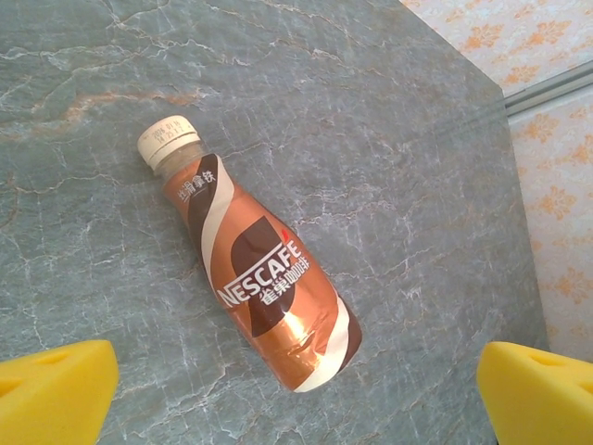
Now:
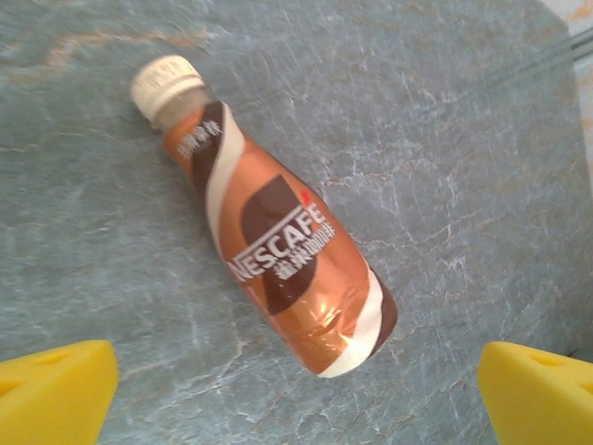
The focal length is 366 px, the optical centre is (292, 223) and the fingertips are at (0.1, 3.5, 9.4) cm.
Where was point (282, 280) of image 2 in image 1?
[265, 305]
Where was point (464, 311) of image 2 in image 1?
[421, 337]
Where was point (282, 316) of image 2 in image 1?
[263, 337]
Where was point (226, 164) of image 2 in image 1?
[219, 207]
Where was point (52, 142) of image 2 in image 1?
[67, 185]
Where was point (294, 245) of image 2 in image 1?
[276, 275]
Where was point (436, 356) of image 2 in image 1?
[397, 378]
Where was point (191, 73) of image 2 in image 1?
[190, 131]
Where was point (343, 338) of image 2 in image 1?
[316, 355]
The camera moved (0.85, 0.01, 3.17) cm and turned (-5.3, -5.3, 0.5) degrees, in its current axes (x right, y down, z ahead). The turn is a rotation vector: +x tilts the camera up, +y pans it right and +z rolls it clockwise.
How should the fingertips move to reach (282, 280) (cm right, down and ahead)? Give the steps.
Same point in image 1: (265, 305)
Lens distortion: small
Without the rotation = (265, 305) rotated by (5.3, 5.3, -0.5) degrees = (300, 270)
Shift in x = 300 - 282 = 18 px
Pixels from centre = 300 - 292 = 8 px
Depth = (focal length * move right - pixels from centre * move ahead) / shift = (366 * 0.85 - 8 * 3.17) / 18 = (311.1 - 25.36) / 18 = 285.74 / 18 = 15.9 cm
Right of the camera = (x - centre x) * depth / focal length = (282 - 292) * 15.9 / 366 = -0.4 cm
Down from the camera = (y - centre y) * depth / focal length = (280 - 223) * 15.9 / 366 = 2.5 cm
Offset = (right, down, depth) - fingertips = (-0.4, 2.5, 15.9) - (0.1, 3.5, 9.4) = (-0.5, -1.0, 6.5) cm
Between the fingers? no
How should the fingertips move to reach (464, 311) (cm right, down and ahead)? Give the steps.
Same point in image 1: (421, 337)
Lens distortion: small
Without the rotation = (421, 337) rotated by (5.3, 5.3, -0.5) degrees = (458, 303)
Shift in y = 303 - 311 = -8 px, too small to triangulate
Estimated depth: about 31.1 cm
Right of the camera: about 14.8 cm
Down from the camera: about 7.6 cm
Offset = (right, down, depth) - fingertips = (14.8, 7.6, 31.1) - (0.1, 3.5, 9.4) = (14.7, 4.1, 21.7) cm
Between the fingers? no
